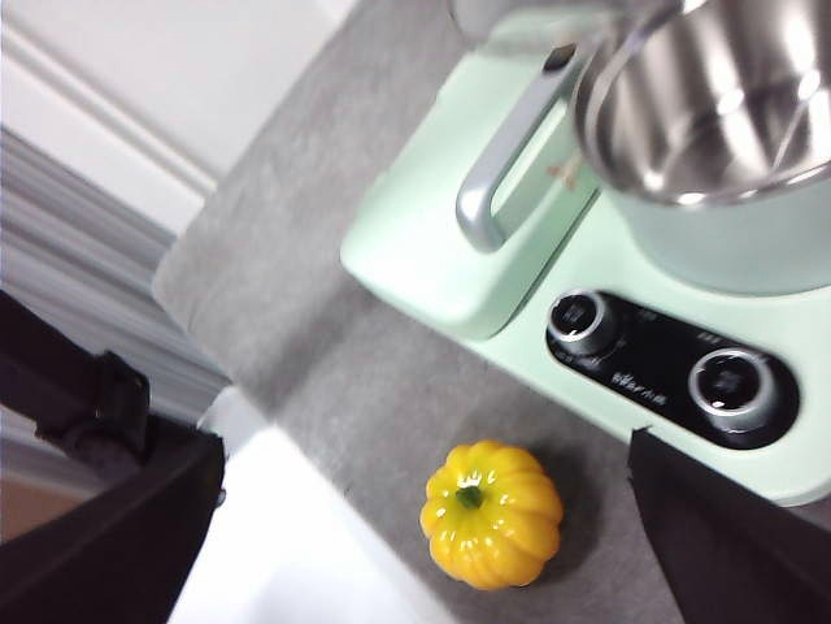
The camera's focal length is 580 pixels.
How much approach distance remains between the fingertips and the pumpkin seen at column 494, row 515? About 152 mm.
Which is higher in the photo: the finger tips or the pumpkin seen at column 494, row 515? The finger tips.
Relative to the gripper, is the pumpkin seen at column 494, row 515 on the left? No.
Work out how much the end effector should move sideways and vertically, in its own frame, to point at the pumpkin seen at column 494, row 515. 36 mm to the right, then 146 mm down.
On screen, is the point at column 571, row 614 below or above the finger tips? Below.
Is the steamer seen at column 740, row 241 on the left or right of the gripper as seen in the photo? Right.
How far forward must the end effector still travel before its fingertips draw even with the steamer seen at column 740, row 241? About 139 mm.
